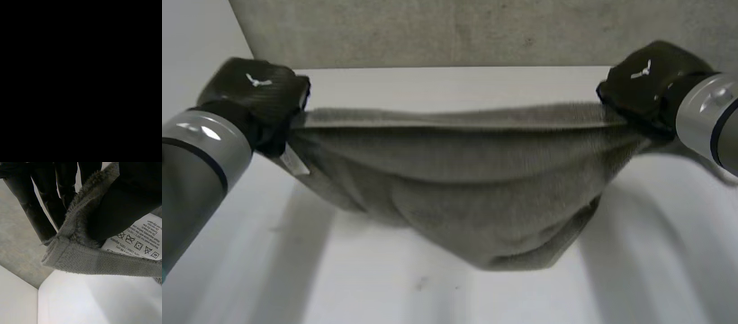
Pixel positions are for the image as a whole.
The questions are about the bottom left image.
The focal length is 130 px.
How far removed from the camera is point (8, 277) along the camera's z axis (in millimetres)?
633

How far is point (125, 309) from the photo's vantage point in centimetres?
30.0

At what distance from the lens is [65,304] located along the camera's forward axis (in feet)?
1.547

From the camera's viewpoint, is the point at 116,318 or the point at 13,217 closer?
the point at 116,318

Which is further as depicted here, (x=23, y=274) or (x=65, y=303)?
(x=23, y=274)

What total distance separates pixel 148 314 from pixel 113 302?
9.3 centimetres

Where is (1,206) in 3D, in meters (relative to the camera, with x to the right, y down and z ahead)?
(-0.356, -0.163, 0.603)

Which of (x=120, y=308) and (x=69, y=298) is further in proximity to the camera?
(x=69, y=298)

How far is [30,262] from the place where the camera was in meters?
0.708

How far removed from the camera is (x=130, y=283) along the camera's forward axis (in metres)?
0.344

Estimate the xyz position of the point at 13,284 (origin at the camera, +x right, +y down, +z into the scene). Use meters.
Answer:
(-0.310, 0.193, 0.612)

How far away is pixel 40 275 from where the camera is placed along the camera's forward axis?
743 mm

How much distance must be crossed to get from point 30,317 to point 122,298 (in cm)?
39.5

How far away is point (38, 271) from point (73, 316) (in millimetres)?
398

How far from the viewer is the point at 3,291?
535 mm

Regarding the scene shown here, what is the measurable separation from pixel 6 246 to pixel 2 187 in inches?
10.60

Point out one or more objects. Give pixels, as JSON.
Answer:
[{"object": "white care label", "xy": [142, 241]}]

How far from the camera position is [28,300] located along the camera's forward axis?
59.9 cm
